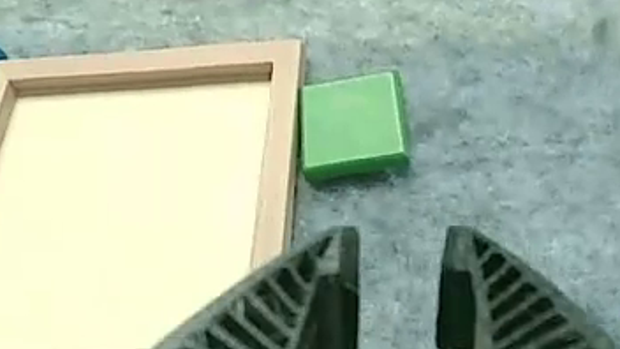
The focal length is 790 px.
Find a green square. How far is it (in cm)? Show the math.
Pixel: (351, 117)
Opposite edges: (301, 135), (406, 119)
Apparent size = √((406 - 301)² + (135 - 119)²) = 106 px
Real size ≈ 3.5 cm
Distance = focal length · real size / apparent size = 790 · 3.5 / 106 = 26.1 cm
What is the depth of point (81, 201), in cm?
27.1
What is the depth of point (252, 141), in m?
0.275
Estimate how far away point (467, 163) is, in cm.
26.2
